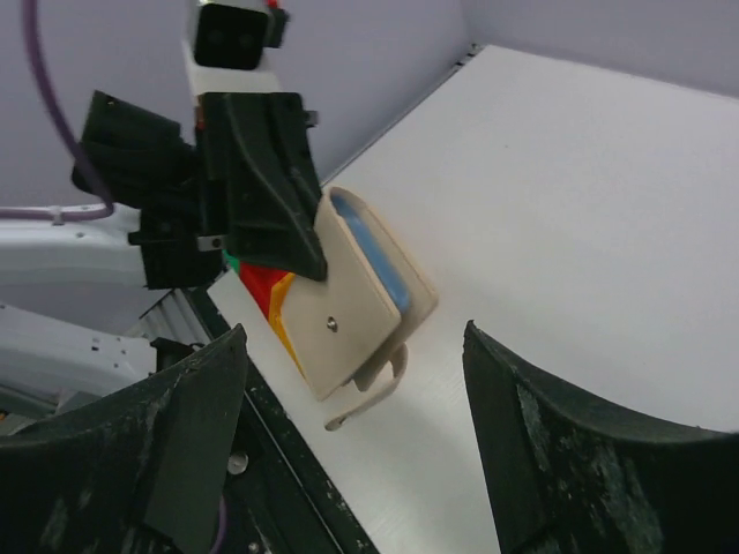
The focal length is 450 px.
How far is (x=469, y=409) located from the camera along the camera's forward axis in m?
0.502

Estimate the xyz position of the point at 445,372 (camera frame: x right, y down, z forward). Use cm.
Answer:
(8.6, 11.0, 53.6)

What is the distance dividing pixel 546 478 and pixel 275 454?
0.539 m

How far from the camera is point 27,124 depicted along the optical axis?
1.869 ft

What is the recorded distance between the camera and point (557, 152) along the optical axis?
657mm

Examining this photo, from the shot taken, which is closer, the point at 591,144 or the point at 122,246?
the point at 122,246

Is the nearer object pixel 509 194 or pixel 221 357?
pixel 221 357

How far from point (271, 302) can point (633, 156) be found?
1.726 feet

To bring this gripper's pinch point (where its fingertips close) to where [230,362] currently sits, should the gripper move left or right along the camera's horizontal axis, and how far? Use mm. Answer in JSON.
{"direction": "left", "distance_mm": 35}

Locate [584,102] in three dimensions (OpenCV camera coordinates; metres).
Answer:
(0.327, -0.274, 0.693)

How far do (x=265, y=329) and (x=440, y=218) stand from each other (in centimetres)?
31.0

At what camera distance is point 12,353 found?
17.27 inches

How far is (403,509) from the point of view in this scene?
470 mm

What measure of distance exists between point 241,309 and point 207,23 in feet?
1.730

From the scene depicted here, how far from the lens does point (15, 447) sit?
0.058 metres

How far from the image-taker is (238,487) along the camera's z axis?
0.554 metres

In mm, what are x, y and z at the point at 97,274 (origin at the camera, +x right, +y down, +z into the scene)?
(-228, -4, 372)

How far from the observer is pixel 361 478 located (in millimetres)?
505

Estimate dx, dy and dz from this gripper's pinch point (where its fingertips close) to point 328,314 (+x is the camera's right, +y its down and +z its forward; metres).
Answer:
(-0.017, -0.001, 0.092)

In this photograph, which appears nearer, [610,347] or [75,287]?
[610,347]

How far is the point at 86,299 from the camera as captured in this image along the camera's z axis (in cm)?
73.4

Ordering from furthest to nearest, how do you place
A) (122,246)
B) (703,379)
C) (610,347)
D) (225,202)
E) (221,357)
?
(610,347)
(703,379)
(122,246)
(225,202)
(221,357)

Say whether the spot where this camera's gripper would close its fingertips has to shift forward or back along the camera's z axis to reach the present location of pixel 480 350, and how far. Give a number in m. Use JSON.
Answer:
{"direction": "back", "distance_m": 0.024}

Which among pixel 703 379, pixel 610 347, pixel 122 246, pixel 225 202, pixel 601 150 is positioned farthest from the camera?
pixel 601 150

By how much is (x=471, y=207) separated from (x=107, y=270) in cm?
47.4

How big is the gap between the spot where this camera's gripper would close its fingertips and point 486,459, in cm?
5.5

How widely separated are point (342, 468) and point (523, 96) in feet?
2.107
